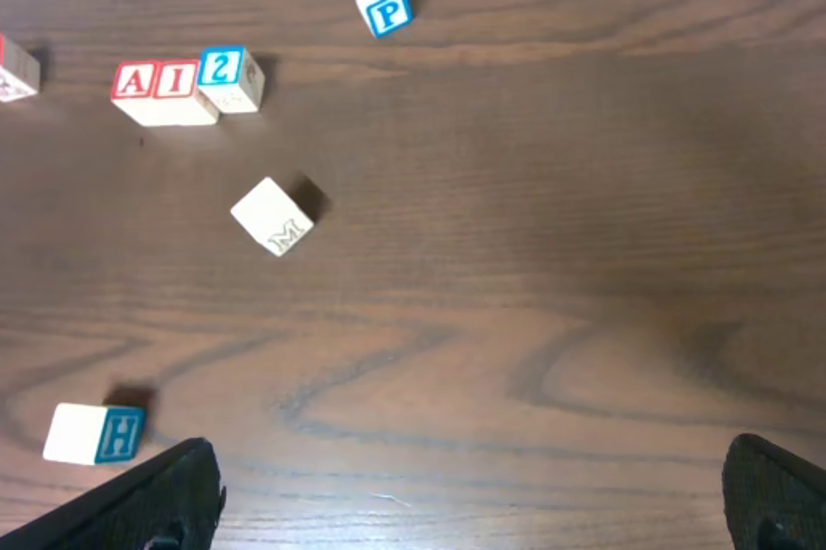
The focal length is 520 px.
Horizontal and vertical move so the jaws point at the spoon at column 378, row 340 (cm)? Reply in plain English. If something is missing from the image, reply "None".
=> None
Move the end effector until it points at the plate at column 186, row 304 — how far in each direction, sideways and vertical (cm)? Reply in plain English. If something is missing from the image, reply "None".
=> None
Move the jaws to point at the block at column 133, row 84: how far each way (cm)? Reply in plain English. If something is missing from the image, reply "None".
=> Shift it 22.0 centimeters left and 5.1 centimeters up.
